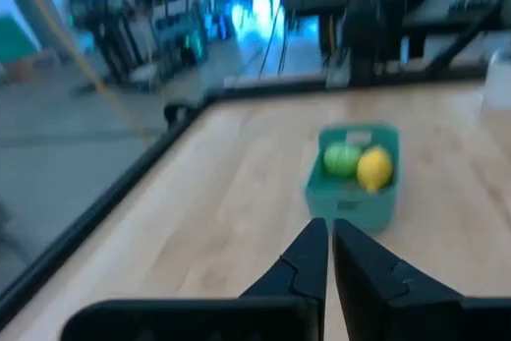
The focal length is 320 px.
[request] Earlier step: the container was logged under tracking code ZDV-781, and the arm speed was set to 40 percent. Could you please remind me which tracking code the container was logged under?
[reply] Tracking code ZDV-781.
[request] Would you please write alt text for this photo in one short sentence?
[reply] A blurry view past a black gripper of a teal container holding a green and a yellow rounded item on a wooden table.
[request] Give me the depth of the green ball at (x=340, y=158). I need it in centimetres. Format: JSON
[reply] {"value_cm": 41.0}
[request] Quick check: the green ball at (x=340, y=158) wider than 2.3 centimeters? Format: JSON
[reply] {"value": true}
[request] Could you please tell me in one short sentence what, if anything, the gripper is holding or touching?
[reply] The gripper does not appear to be holding or touching anything.
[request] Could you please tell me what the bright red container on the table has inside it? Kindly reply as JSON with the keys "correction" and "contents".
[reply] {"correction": "The container on the table is green or teal, not bright red.", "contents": ["a light green rounded item", "a yellow rounded item"]}
